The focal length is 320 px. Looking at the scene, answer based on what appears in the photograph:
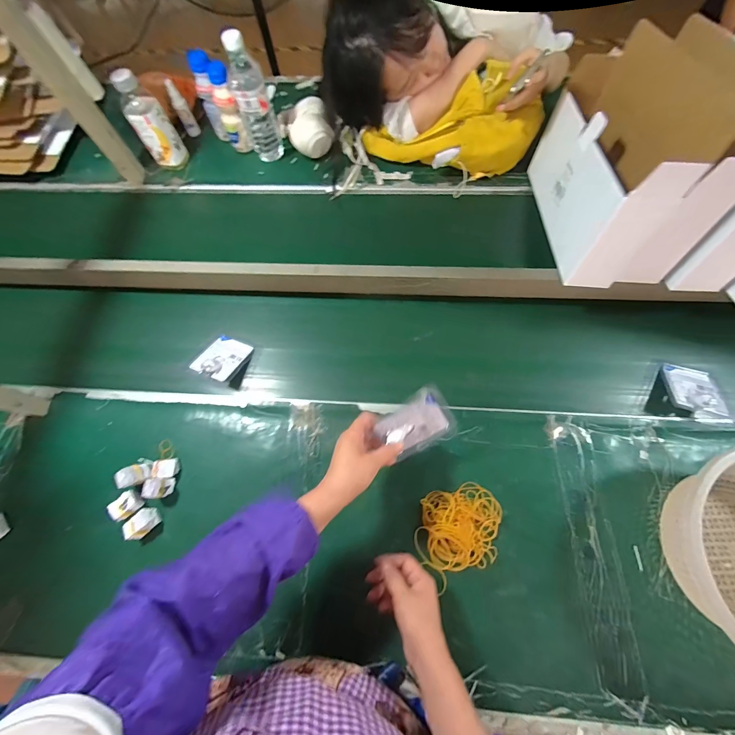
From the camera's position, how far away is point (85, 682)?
0.213 meters

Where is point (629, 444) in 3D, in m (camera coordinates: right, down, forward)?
(0.431, 0.126, 0.531)

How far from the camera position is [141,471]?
1.778 feet

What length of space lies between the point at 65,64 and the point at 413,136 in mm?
684

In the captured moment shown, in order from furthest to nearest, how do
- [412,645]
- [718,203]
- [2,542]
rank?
[2,542]
[718,203]
[412,645]

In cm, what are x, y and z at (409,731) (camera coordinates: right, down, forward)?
(4.7, 40.6, 36.0)

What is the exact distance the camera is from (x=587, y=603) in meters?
0.460

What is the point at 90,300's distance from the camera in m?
0.663

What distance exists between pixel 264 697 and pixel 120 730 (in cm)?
14.1

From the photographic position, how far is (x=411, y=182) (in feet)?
2.517

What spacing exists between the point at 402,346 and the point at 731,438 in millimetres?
562

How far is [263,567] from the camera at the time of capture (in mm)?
329

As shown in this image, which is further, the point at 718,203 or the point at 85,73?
the point at 85,73

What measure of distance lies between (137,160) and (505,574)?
116.9 centimetres

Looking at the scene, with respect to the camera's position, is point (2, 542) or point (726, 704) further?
point (2, 542)

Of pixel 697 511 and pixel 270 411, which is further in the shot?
pixel 270 411

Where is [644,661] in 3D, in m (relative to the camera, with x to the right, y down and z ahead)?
(0.371, 0.394, 0.432)

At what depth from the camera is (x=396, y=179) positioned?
766 millimetres

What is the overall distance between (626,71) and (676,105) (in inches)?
4.62

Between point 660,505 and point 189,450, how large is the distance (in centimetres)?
76.8

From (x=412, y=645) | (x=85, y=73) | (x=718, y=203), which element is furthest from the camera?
(x=85, y=73)

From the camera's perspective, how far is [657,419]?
1.755ft

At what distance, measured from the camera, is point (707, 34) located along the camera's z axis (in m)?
0.490
